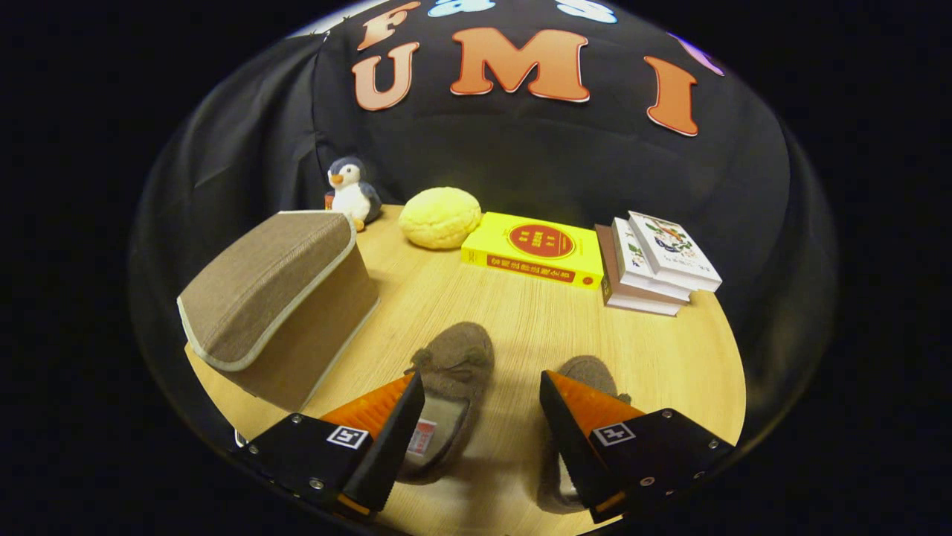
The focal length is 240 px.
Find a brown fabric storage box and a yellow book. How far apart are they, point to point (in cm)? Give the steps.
Brown fabric storage box: pixel (279, 301), depth ≈ 18.8 cm
Yellow book: pixel (536, 250), depth ≈ 45.3 cm
Offset in the image plane ≈ 32.7 cm
Depth offset = 45.3 - 18.8 = 26.5 cm
Straight-line distance = √(offset in the image plane² + depth offset²) = √(32.7² + 26.5²) = 42.1 cm
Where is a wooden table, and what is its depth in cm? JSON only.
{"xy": [536, 328], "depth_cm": 35.0}
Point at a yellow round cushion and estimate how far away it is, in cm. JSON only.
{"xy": [440, 217], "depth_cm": 45.8}
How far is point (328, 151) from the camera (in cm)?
72.5
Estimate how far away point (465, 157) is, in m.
0.62
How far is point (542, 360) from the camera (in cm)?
30.5
